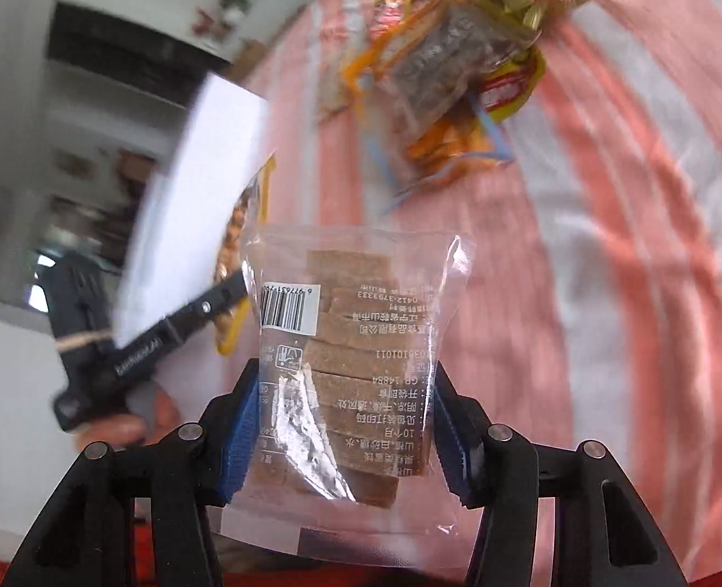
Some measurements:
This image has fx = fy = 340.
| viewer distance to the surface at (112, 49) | 1.928 meters |
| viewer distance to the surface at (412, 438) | 0.103 meters |
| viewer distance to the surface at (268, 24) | 2.119 meters |
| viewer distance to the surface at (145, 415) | 0.144 meters |
